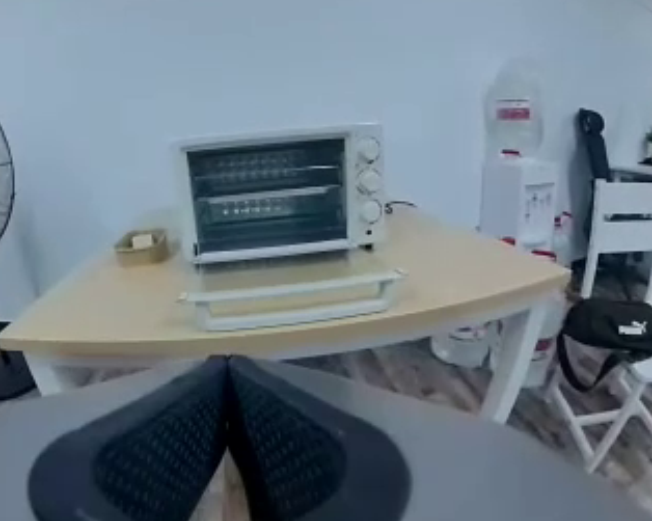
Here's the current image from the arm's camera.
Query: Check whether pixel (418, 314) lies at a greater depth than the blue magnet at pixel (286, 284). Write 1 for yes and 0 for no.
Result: Not in frame.
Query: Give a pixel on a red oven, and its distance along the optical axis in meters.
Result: No red oven in this image.
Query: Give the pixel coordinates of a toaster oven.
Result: (283, 192)
